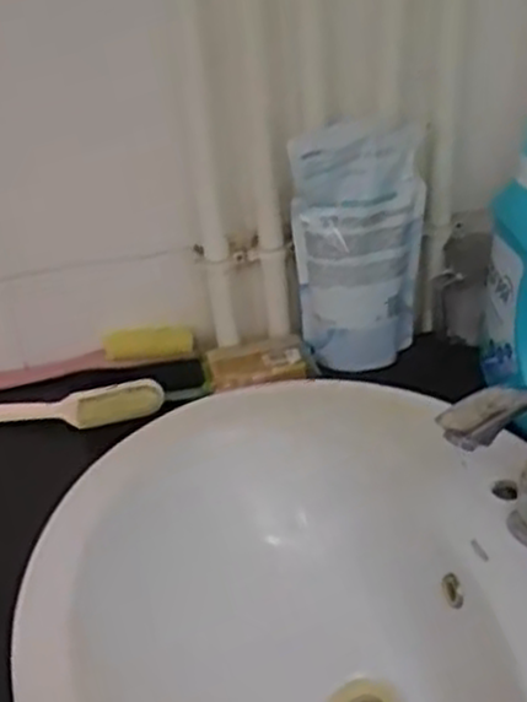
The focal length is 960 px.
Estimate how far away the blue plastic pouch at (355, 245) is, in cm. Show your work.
Edges: (355, 120), (362, 372)
Actual span ≈ 24.0 cm
Span in the image = √((362 - 355)² + (372 - 120)²) = 252 px
Distance = focal length · actual span / span in the image = 960 · 24.0 / 252 = 91.4 cm
